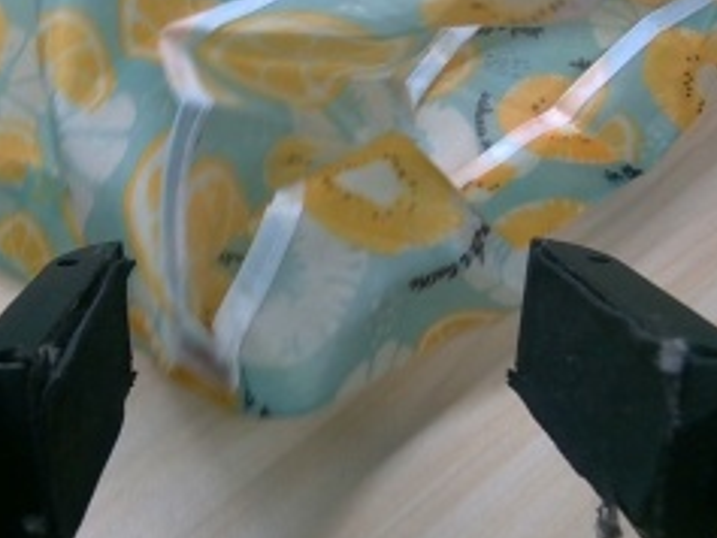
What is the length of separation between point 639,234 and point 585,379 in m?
0.149

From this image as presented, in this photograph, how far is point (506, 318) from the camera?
0.200 metres

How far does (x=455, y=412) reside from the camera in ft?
0.602

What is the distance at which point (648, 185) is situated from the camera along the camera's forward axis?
234 mm

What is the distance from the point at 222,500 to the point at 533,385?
9.9 cm

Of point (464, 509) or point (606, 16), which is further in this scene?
point (606, 16)

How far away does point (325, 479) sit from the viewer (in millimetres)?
171

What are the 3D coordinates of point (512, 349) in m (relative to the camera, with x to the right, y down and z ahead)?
(0.043, 0.023, 0.195)

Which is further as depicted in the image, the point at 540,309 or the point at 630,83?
the point at 630,83

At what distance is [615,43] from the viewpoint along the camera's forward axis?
239mm

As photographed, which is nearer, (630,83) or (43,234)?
(43,234)

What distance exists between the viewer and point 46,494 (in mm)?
68

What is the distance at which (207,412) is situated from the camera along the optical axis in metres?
0.179

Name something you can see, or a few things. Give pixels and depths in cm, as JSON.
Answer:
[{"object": "fruit-print cloth", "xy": [89, 68], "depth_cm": 17.5}]

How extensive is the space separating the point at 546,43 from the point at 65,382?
219 millimetres

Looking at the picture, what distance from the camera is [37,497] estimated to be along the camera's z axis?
0.068m

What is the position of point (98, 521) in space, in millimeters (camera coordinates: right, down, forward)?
(-66, 64, 161)
